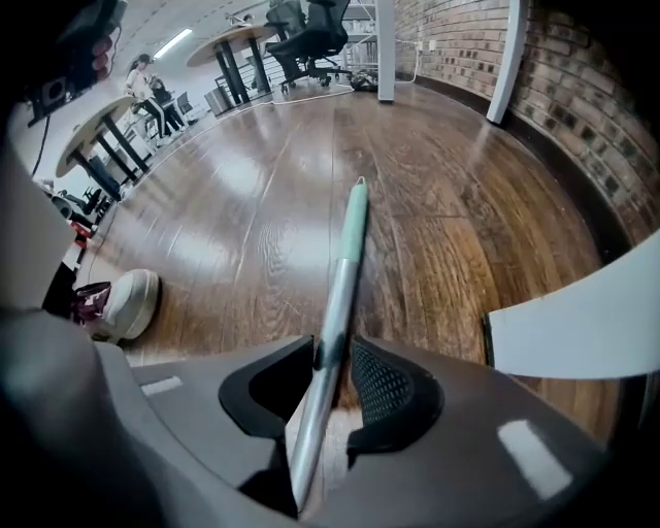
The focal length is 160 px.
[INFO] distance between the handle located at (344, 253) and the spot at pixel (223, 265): 14.1 centimeters.
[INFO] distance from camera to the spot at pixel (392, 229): 15.3 centimeters.
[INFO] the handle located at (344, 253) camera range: 13.7 centimeters.
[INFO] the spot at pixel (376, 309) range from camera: 12.1 centimeters.
